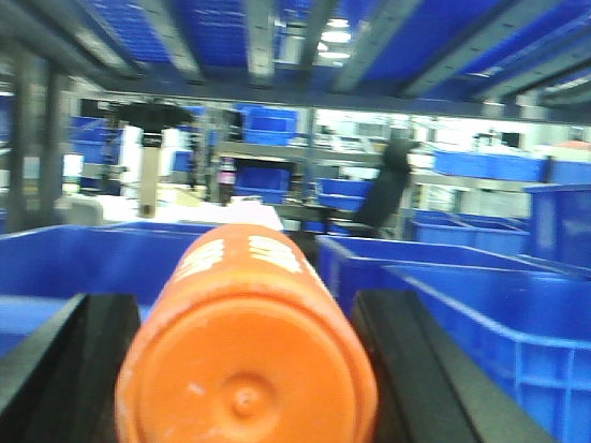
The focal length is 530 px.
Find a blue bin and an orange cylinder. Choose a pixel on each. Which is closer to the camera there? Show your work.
Blue bin: at (521, 322), depth: about 74.6 cm
Orange cylinder: at (247, 364), depth: about 8.9 cm
Comparison: 8.9 < 74.6
Closer: orange cylinder
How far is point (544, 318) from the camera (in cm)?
74.3
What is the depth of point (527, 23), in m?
0.677
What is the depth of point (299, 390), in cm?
8.8
